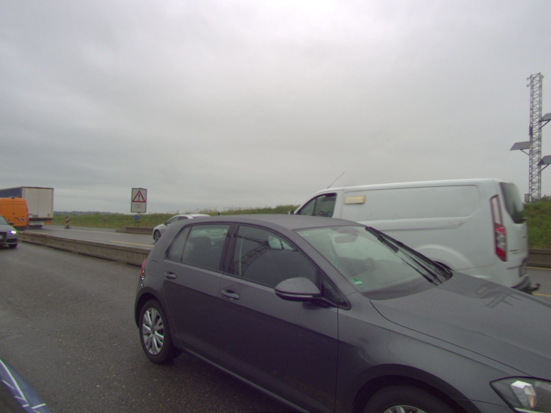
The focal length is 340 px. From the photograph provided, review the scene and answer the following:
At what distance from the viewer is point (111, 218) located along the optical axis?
163ft

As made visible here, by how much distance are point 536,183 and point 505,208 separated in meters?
0.45

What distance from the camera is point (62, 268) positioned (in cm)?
972

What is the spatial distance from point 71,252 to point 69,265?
11.1 feet

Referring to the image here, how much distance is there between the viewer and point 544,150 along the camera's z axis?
13.7 feet

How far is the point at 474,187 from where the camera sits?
4.78 metres

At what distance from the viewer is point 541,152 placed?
4204 millimetres

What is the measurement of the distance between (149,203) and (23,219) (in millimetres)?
8651

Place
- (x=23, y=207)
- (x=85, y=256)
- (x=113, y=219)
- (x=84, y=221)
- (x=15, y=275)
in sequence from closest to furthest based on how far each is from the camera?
(x=15, y=275) < (x=85, y=256) < (x=23, y=207) < (x=113, y=219) < (x=84, y=221)

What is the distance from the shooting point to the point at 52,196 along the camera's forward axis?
1302 inches

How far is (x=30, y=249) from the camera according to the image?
15.0m

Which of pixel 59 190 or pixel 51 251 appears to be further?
pixel 59 190

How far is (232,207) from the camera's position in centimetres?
3689

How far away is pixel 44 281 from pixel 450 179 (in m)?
8.45

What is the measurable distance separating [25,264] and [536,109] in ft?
42.1

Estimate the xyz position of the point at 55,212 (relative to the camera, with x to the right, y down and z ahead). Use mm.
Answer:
(-20907, 542, 33234)

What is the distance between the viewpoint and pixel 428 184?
523 cm

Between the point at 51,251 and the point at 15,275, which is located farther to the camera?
the point at 51,251

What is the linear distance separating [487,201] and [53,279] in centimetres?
875

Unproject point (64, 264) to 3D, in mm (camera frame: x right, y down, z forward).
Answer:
(-6366, 1684, 10505)

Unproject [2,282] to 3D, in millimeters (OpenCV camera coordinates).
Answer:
(-6061, 1636, 7784)

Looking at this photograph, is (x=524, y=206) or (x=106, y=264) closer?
(x=524, y=206)

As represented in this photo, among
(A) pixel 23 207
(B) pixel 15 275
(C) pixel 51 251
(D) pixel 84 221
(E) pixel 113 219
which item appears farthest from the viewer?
(D) pixel 84 221
